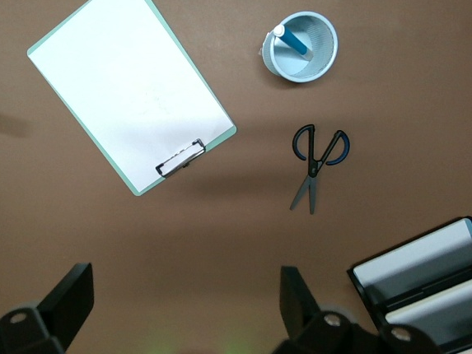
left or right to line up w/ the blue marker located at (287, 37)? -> right
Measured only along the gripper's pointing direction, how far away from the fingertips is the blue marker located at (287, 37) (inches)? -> 11.9
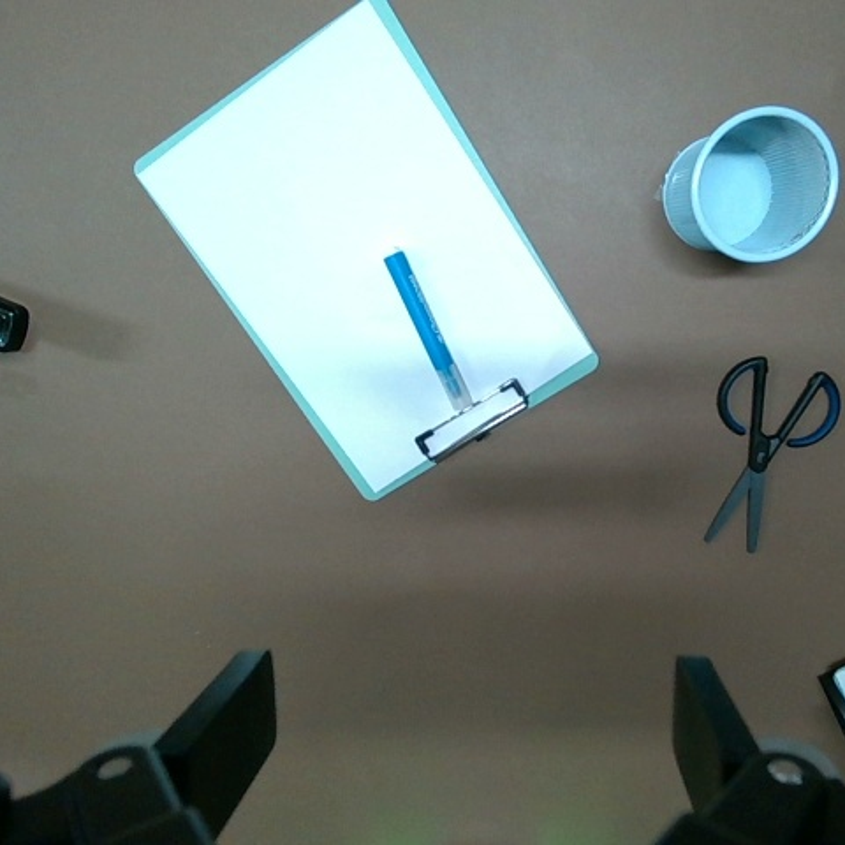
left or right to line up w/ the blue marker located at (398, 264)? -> left
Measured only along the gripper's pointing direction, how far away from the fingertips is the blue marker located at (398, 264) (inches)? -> 14.0
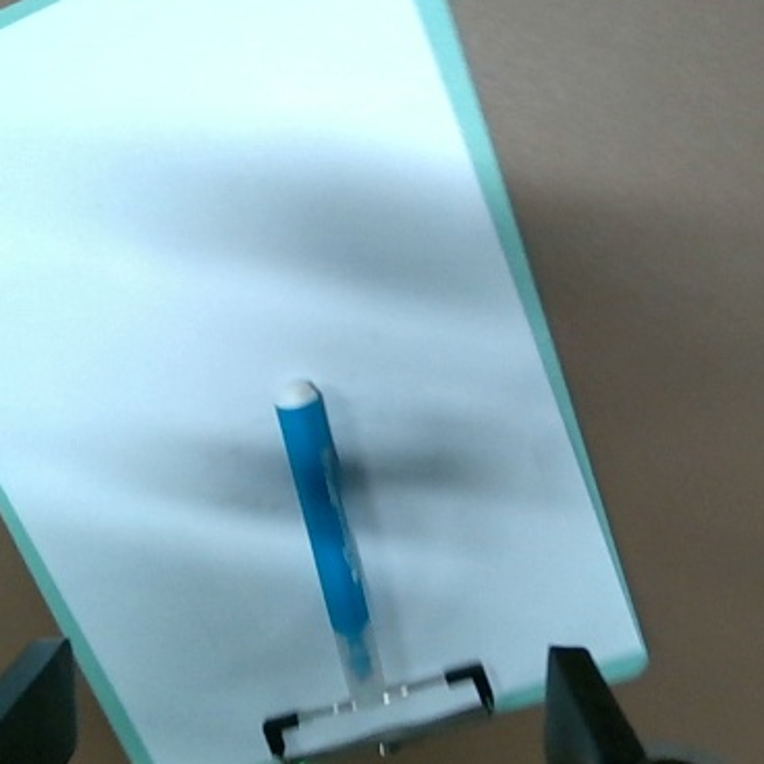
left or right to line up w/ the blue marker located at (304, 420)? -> left
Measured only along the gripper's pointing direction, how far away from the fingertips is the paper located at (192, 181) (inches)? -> 5.0
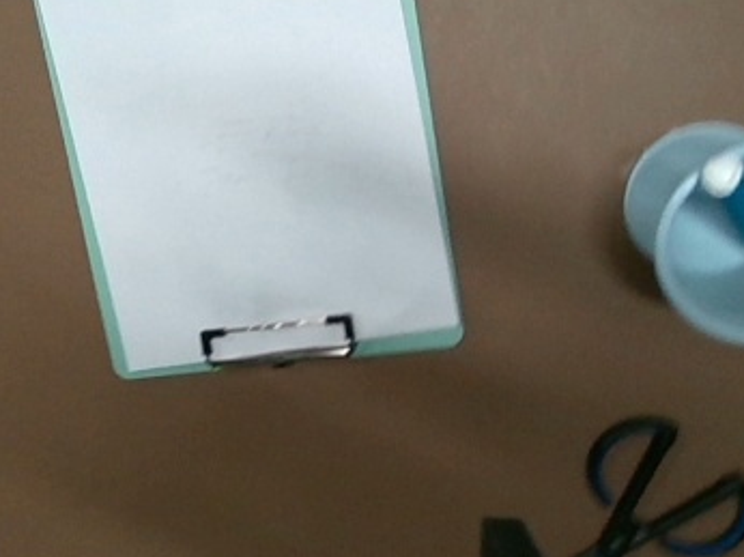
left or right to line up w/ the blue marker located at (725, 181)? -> right
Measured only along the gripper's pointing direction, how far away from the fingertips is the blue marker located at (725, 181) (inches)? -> 6.9
